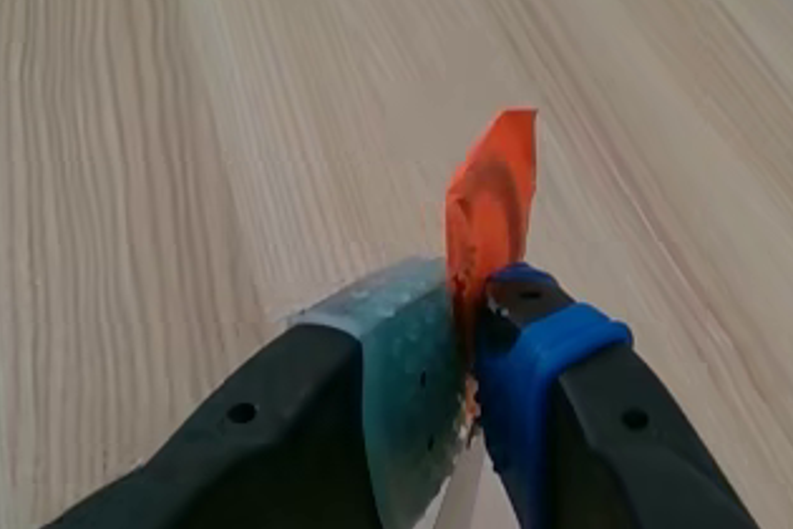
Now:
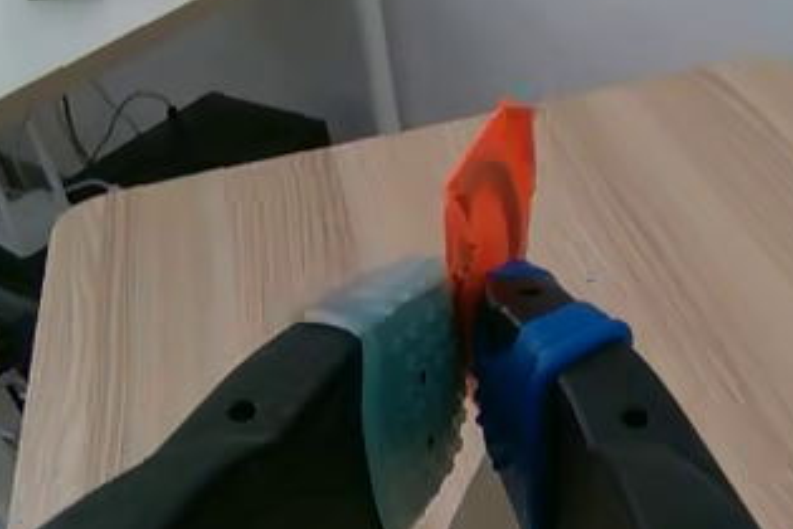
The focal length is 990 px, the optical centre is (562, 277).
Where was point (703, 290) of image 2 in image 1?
[587, 75]
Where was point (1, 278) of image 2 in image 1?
out of view
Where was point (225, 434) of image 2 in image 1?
on the gripper
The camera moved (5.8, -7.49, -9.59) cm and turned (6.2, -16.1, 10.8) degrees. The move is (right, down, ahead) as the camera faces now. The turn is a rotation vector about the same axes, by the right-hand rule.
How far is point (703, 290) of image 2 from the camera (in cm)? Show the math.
Same point in image 1: (587, 75)
Lens distortion: small
Corrected for the turn = (587, 75) rotated by (-6.2, 16.1, -10.8) degrees = (841, 151)
Disparity in y = 151 − 290 = -139 px
Pixels from centre = 151 − 277 = -126 px
Depth = (focal length × move down − pixels from centre × move ahead) / disparity = (990 × (-7.49) − (-126) × (-9.59)) / (-139) = (-7415.1 − 1208.34) / (-139) = -8623.44 / (-139) = 62.0 cm
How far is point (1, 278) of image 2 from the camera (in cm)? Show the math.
Same point in image 1: out of view, so can't triangulate
Depth by eye ≈ 112.5 cm
